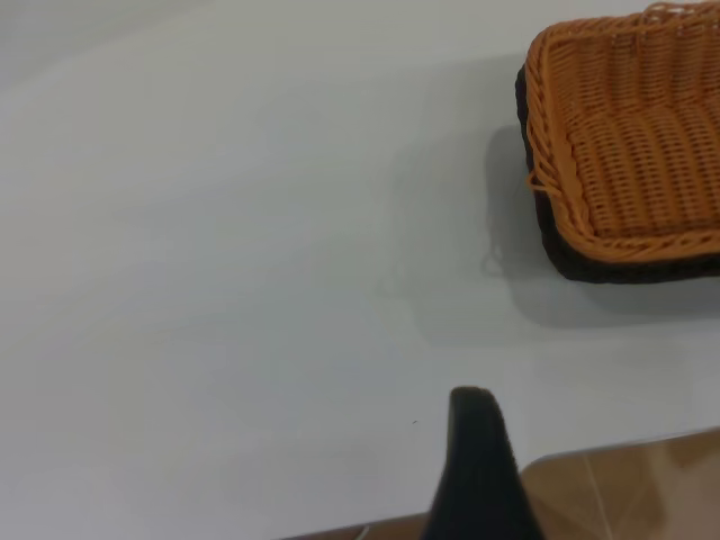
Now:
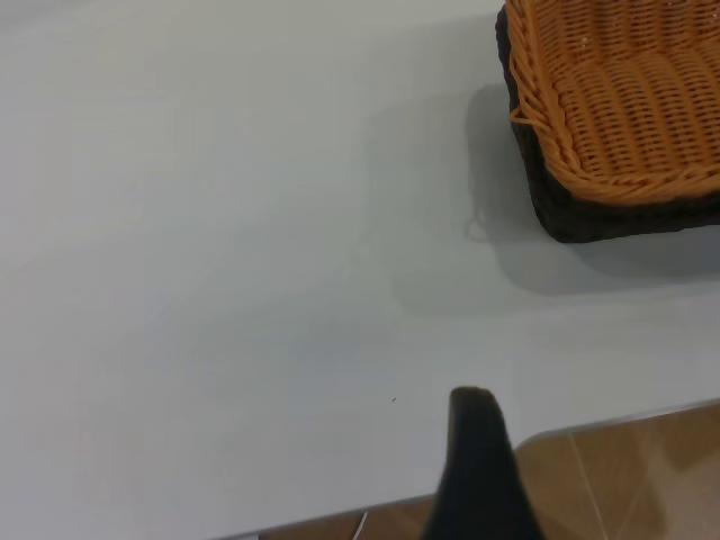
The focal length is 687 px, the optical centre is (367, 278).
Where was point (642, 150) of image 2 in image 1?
[647, 201]
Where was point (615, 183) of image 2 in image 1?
[618, 246]
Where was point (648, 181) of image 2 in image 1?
[648, 245]
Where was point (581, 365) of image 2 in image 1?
[584, 395]
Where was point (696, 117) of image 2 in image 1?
[698, 172]
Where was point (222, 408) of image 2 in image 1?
[261, 427]
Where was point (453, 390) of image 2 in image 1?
on the gripper
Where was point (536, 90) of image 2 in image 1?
[549, 155]
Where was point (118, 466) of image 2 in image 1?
[170, 476]
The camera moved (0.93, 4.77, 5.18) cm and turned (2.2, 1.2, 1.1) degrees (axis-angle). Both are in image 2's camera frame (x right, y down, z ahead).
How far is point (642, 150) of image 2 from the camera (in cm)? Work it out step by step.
In image 1: (647, 201)
Lens distortion: small
Without the rotation = (647, 201) rotated by (-2.2, -1.2, -1.1) degrees = (628, 223)
Disparity in y = 223 − 150 = 73 px
Pixels from centre = 223 − 278 = -55 px
Depth = (focal length × move down − pixels from centre × move ahead) ÷ disparity = (687 × 4.77 − (-55) × 5.18) ÷ 73 = (3276.99 − (-284.9)) ÷ 73 = 3561.89 ÷ 73 = 48.8 cm
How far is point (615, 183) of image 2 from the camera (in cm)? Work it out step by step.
In image 1: (618, 246)
Lens distortion: small
Without the rotation = (618, 246) rotated by (-2.2, -1.2, -1.1) degrees = (601, 268)
Disparity in y = 268 − 183 = 85 px
Pixels from centre = 268 − 278 = -10 px
Depth = (focal length × move down − pixels from centre × move ahead) ÷ disparity = (687 × 4.77 − (-10) × 5.18) ÷ 85 = (3276.99 − (-51.8)) ÷ 85 = 3328.79 ÷ 85 = 39.2 cm
